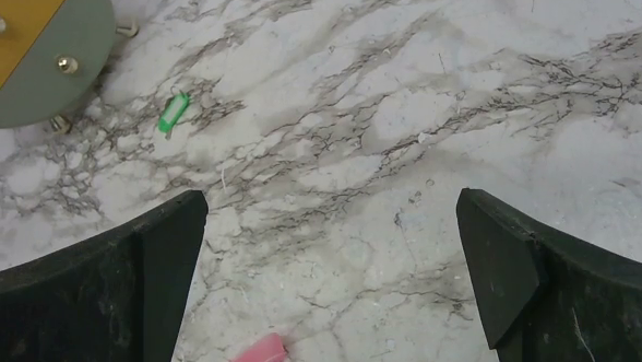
Should the end effector go left or right so it's aligned with the looped pink strip tag located at (266, 353)? Return JSON.
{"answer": "left"}

Quick one: depth of the looped pink strip tag located at (266, 353) in centimetres? Return JSON.
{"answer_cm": 30.8}

